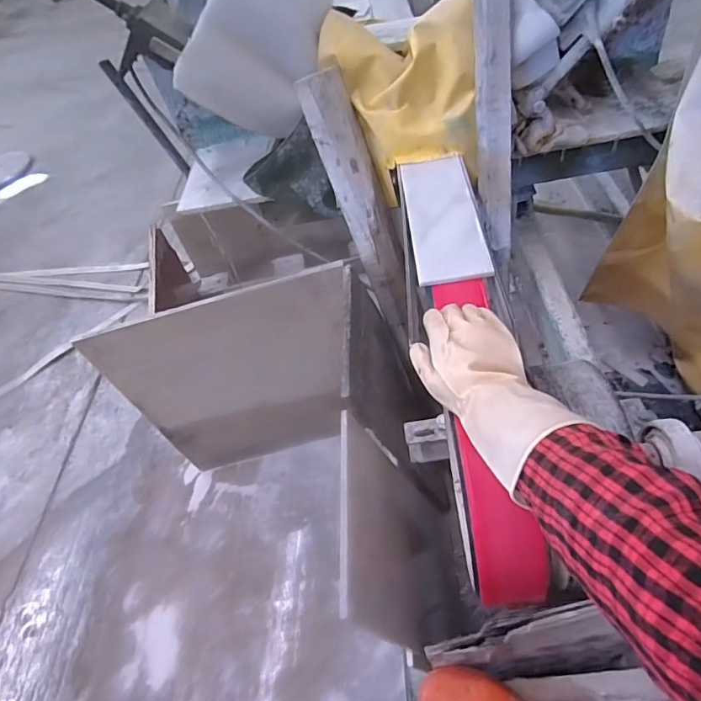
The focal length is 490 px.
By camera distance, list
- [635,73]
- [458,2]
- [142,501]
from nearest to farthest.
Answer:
[458,2] → [635,73] → [142,501]

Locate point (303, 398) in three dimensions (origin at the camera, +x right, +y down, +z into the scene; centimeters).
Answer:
(-11.6, 11.8, 122.5)

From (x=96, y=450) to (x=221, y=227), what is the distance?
803 millimetres

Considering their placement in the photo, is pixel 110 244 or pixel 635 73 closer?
pixel 635 73

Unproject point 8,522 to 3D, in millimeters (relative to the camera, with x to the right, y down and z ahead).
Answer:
(-959, 480, 1446)

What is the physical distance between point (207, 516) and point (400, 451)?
2.124 ft

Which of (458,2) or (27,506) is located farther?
(27,506)

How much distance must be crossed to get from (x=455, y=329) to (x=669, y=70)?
1050 mm

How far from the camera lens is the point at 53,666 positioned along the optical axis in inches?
46.95

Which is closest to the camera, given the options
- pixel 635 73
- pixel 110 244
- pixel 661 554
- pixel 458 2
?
pixel 661 554

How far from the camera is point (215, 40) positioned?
764 millimetres

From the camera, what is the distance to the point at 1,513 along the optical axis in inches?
57.74

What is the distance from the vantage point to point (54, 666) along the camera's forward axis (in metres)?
1.19

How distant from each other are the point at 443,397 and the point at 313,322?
0.57 meters

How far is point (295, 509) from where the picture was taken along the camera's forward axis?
1289 millimetres

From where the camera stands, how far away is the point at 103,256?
209.3cm

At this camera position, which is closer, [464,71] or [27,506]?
[464,71]

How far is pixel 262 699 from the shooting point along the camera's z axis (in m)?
1.08

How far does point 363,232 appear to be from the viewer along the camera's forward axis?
3.035 ft

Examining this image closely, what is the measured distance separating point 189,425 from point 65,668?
0.59 metres

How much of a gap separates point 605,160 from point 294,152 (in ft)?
2.20

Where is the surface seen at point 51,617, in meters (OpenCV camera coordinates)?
(-0.731, 0.652, 1.267)

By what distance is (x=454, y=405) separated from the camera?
19.78 inches
